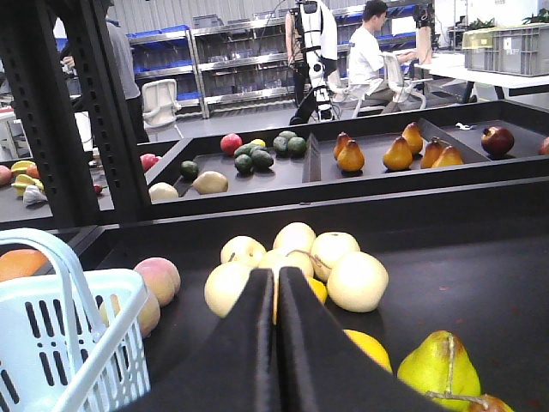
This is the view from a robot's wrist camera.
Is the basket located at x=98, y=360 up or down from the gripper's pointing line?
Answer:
Down
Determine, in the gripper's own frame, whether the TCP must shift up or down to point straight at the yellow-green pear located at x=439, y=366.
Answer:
Down
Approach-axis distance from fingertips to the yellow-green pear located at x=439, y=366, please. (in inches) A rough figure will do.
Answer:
8 inches
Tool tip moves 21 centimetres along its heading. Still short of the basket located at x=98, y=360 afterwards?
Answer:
No
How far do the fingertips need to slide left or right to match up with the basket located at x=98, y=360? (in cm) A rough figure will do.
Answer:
Left 14 centimetres
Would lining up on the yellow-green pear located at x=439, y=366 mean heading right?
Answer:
Yes
